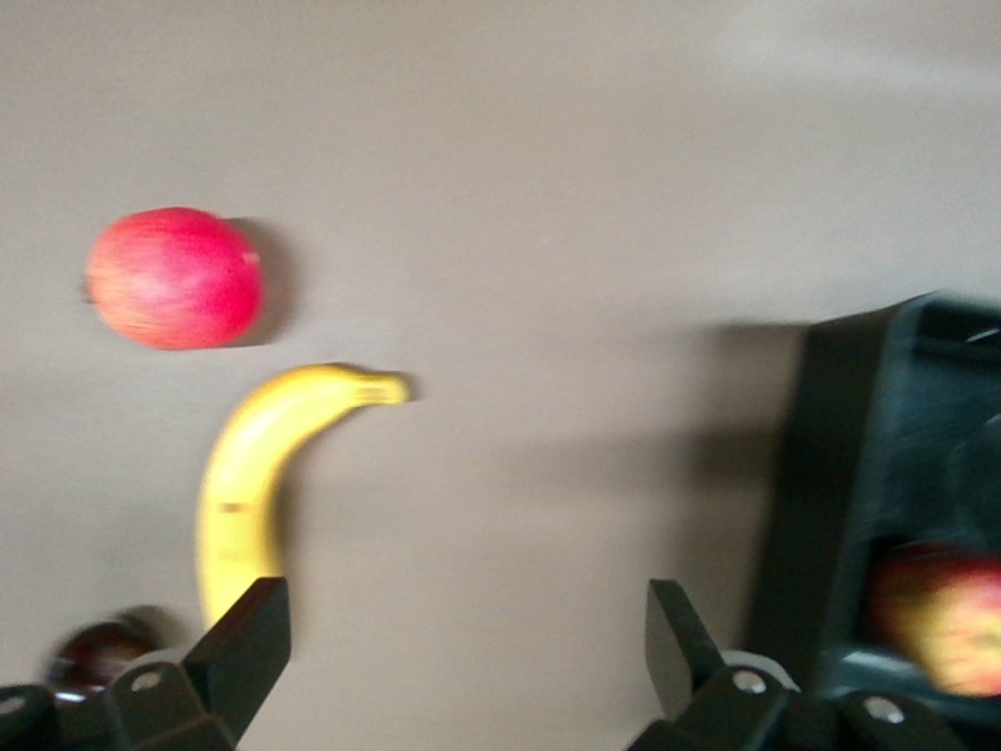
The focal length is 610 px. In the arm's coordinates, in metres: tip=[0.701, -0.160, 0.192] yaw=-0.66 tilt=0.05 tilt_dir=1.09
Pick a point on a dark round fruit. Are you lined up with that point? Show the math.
Dark round fruit: at (97, 657)
Where the gripper would land: (491, 473)
Gap right in the image: about -0.213 m
Gap up in the image: about -0.089 m
Image right, in the arm's axes = (cos(yaw), sin(yaw)) = (cos(-0.66), sin(-0.66)) = (0.790, -0.613)
Image up, in the arm's axes = (-sin(yaw), cos(yaw)) = (0.613, 0.790)
Move = gap right * image right + gap up * image up = -0.213 * (0.790, -0.613) + (-0.089) * (0.613, 0.790) = (-0.223, 0.060) m
New position = tip + move = (0.701, -0.160) + (-0.223, 0.060) = (0.478, -0.100) m
Length of the move = sqrt((-0.223)^2 + 0.060^2) = 0.231 m
Lined up (within 0.02 m)? 0.231 >= 0.02, so no
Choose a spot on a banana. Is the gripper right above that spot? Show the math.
Banana: at (258, 482)
Where the gripper would land: (491, 473)
Gap right in the image: about -0.125 m
Gap up in the image: about 0.004 m
Image right, in the arm's axes = (cos(yaw), sin(yaw)) = (cos(-0.66), sin(-0.66)) = (0.790, -0.613)
Image up, in the arm's axes = (-sin(yaw), cos(yaw)) = (0.613, 0.790)
Move = gap right * image right + gap up * image up = -0.125 * (0.790, -0.613) + 0.004 * (0.613, 0.790) = (-0.096, 0.080) m
New position = tip + move = (0.701, -0.160) + (-0.096, 0.080) = (0.605, -0.080) m
Length of the move = sqrt((-0.096)^2 + 0.080^2) = 0.125 m
Lined up (within 0.02 m)? 0.125 >= 0.02, so no
